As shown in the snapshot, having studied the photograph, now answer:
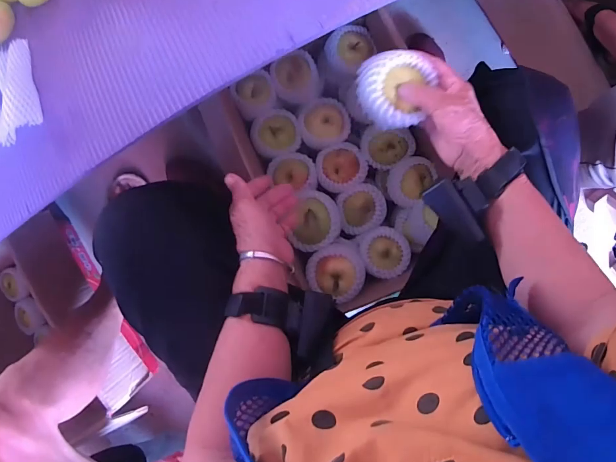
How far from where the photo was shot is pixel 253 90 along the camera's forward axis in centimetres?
62.9

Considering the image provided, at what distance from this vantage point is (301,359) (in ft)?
1.297

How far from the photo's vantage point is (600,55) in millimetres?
509

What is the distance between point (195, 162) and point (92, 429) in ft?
1.827

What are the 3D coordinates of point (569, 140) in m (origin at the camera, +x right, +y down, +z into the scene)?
(0.274, -0.088, 0.352)

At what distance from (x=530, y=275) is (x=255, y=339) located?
10.24 inches

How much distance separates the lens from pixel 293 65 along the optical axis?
62.1 cm

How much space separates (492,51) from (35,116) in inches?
33.45

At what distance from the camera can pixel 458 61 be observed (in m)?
0.742

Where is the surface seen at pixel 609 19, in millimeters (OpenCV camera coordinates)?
(472, -315, 435)

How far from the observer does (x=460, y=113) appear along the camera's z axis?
0.362 metres

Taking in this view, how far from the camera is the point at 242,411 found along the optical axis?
314mm

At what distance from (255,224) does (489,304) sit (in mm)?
234

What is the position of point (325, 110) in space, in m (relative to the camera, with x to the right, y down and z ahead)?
(0.028, -0.193, 0.632)

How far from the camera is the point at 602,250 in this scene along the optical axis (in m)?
0.790

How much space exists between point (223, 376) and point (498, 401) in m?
0.237

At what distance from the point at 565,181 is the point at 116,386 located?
728 mm

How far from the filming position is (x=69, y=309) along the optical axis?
594 millimetres
